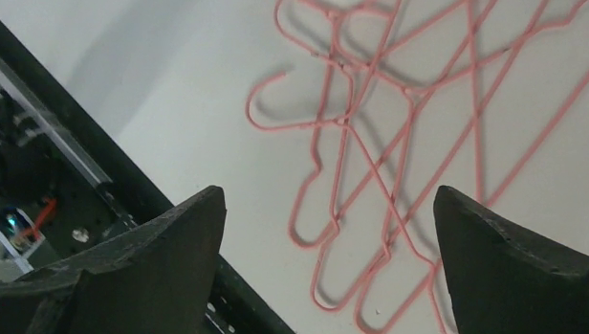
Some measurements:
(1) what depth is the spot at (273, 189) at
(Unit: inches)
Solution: 16.1 inches.
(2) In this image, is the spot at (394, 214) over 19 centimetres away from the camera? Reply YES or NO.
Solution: YES.
